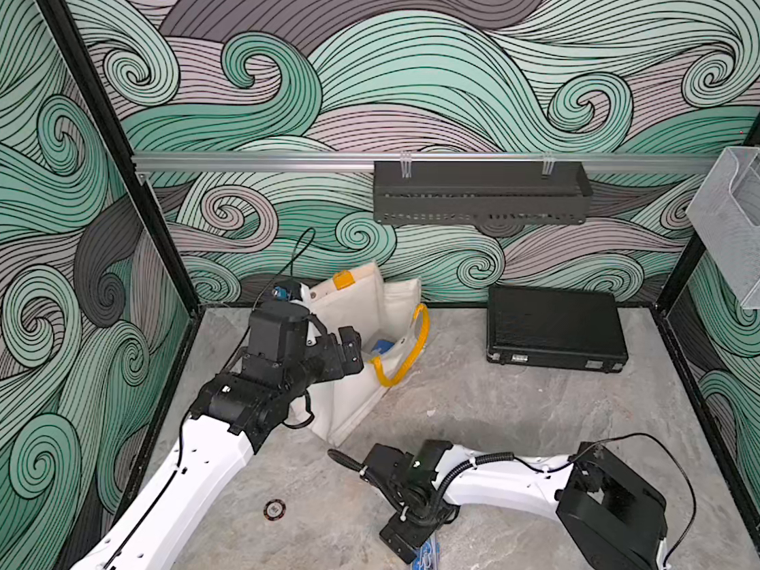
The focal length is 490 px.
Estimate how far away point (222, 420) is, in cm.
49.9
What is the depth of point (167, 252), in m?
1.12
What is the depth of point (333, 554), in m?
0.85
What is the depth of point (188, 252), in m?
1.16
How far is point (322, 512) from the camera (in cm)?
90.0
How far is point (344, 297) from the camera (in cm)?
101.1
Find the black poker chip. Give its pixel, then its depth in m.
(275, 509), 0.900 m
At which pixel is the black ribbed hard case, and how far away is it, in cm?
(524, 316), 113.1 cm
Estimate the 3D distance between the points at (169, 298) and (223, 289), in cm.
13.1
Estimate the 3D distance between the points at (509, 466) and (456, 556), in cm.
36.1
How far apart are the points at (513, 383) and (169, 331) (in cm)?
81.2
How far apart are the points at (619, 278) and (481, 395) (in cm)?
48.7
